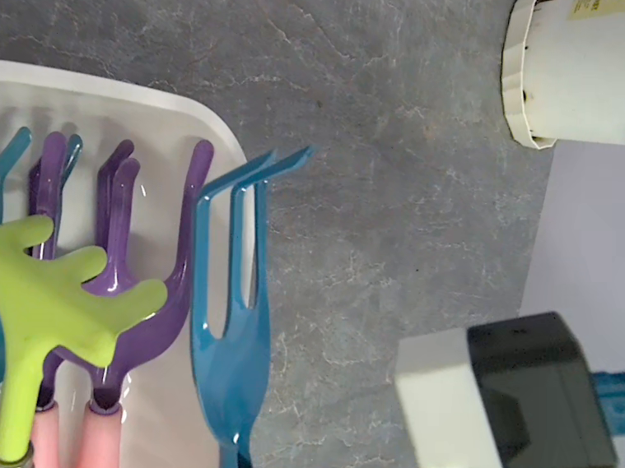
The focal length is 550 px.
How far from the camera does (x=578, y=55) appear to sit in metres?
0.577

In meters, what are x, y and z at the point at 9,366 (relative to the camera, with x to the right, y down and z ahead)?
(-0.101, 0.042, 0.170)

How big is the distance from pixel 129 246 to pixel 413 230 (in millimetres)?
297

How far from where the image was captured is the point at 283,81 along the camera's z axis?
343mm

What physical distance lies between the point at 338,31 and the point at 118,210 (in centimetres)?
21.3

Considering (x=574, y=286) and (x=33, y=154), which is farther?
(x=574, y=286)

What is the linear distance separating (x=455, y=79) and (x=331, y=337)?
0.247 m

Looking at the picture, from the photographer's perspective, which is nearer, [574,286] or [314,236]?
[314,236]

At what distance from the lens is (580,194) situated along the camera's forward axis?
766 mm

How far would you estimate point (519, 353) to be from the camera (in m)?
0.152

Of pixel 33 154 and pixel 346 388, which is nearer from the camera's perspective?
pixel 33 154

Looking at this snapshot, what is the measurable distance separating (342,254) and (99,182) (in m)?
0.219

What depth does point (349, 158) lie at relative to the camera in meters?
0.412

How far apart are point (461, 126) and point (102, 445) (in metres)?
0.424

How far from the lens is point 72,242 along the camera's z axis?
23.4 cm

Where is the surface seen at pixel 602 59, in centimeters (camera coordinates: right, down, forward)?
(24.5, -14.8, 56.5)

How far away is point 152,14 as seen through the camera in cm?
25.7

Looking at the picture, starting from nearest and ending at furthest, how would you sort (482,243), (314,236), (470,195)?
(314,236), (470,195), (482,243)

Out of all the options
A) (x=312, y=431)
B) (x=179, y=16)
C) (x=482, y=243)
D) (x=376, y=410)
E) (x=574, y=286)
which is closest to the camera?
(x=179, y=16)

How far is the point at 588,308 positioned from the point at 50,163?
0.689 m

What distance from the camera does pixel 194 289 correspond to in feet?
0.589

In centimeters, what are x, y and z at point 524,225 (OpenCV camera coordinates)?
(22.8, -1.2, 72.0)

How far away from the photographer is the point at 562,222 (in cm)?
77.0
